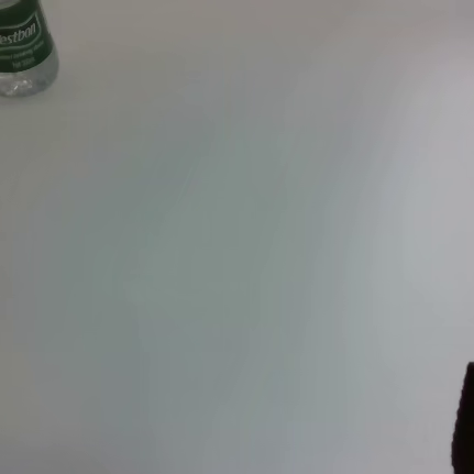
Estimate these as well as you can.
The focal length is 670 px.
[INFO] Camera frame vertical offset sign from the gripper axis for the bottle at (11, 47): up
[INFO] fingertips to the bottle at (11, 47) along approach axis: 376 mm
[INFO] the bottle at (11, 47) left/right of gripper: left
